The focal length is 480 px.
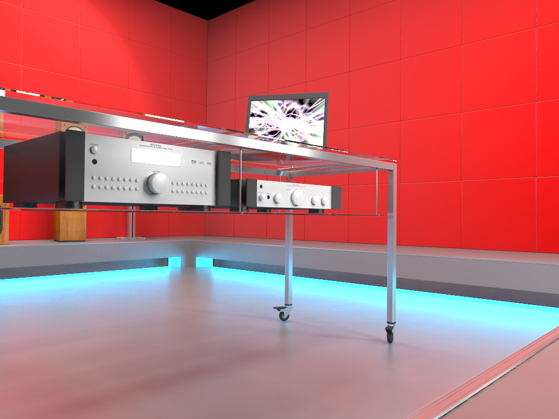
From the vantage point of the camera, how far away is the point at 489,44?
3432mm

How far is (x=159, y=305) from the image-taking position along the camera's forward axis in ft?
8.33

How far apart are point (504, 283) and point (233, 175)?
10.8 ft

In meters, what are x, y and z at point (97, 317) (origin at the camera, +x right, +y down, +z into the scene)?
(-0.83, 0.50, 2.22)

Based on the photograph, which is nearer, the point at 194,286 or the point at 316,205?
the point at 316,205

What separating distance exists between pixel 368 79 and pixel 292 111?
2374 millimetres

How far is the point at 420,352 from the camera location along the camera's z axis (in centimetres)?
168

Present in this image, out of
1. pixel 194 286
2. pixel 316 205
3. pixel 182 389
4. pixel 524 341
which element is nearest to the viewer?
pixel 182 389

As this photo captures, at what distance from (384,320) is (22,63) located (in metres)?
3.76

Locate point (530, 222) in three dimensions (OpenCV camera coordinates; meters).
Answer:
(1.68, 0.09, 3.23)

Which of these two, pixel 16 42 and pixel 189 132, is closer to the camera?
pixel 189 132

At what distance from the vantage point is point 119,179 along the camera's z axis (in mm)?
1053

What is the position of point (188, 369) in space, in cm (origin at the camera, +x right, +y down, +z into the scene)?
(-28, 49, 148)

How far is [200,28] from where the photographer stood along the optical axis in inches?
219

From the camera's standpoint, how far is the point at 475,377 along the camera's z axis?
2.15 feet

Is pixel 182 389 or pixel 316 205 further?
pixel 316 205

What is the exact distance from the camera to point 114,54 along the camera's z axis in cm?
478

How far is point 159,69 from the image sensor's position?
16.9 ft

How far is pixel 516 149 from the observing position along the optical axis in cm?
330

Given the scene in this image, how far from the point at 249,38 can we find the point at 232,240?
224cm

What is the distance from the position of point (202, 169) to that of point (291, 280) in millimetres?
1085

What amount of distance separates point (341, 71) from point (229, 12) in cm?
181

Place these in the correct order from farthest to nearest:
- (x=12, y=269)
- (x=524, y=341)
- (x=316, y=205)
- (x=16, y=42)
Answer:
1. (x=16, y=42)
2. (x=12, y=269)
3. (x=524, y=341)
4. (x=316, y=205)
